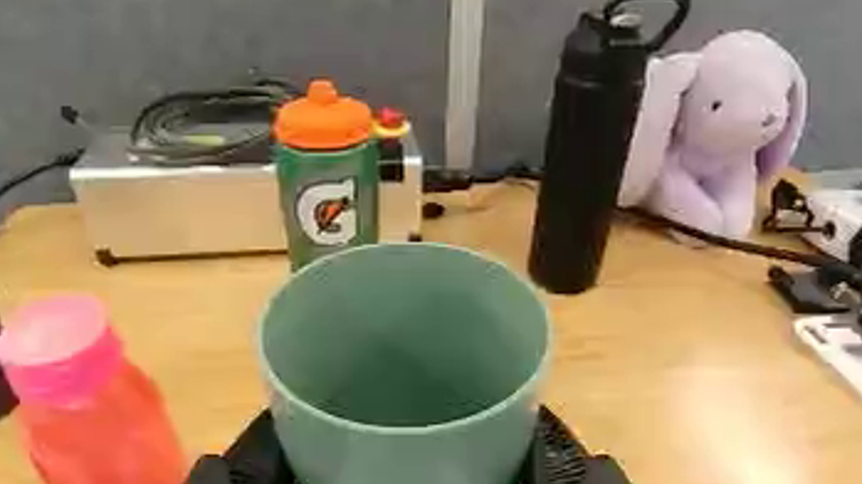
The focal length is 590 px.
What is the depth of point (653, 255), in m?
0.652
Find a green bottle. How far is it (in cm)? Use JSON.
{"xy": [324, 129], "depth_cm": 39.5}
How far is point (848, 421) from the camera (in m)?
0.454
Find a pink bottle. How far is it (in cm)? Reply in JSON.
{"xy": [95, 418], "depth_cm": 26.7}
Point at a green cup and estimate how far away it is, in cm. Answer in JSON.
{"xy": [401, 349], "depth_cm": 19.8}
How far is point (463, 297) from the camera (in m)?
0.183
